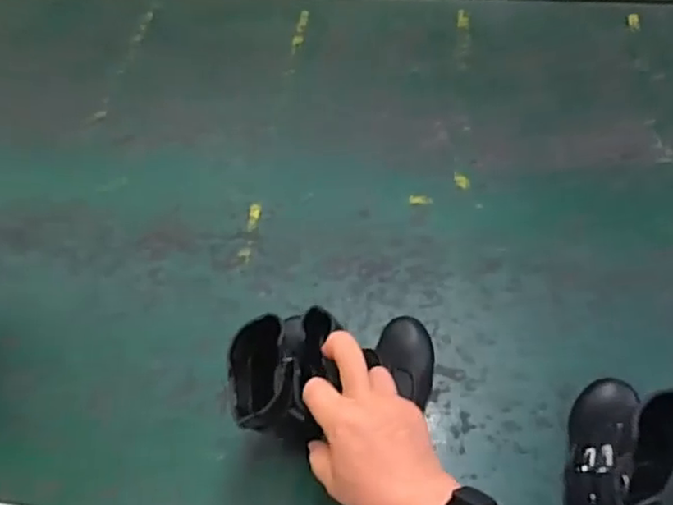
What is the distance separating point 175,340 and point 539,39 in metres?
0.715

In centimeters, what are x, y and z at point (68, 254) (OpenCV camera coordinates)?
(-33.6, 0.2, 78.8)

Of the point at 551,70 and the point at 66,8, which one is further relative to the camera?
the point at 66,8

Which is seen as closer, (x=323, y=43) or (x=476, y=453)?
(x=476, y=453)

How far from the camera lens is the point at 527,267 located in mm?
759

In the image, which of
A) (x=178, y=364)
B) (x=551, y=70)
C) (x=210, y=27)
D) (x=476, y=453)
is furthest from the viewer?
(x=210, y=27)

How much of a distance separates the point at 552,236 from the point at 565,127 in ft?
0.590

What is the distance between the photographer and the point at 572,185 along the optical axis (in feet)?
2.677

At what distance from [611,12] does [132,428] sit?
0.936m

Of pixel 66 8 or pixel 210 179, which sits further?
pixel 66 8

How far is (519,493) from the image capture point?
60.8cm

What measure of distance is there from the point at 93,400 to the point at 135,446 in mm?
75

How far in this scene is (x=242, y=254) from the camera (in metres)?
0.780

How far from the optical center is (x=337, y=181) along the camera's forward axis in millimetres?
829

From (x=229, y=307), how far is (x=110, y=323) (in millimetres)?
138

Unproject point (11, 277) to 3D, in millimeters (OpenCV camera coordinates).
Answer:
(-400, 29, 773)

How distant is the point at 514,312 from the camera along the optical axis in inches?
28.77

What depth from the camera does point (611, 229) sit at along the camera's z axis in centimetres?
78.0

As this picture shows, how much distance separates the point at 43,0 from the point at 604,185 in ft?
3.344

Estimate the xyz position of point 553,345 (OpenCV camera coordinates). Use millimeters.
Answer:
(236, 100, 703)

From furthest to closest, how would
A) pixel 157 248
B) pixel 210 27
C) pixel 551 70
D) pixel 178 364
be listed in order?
pixel 210 27, pixel 551 70, pixel 157 248, pixel 178 364

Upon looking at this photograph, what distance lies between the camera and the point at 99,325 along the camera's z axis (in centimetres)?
73.0

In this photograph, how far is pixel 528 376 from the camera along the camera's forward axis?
2.231 ft
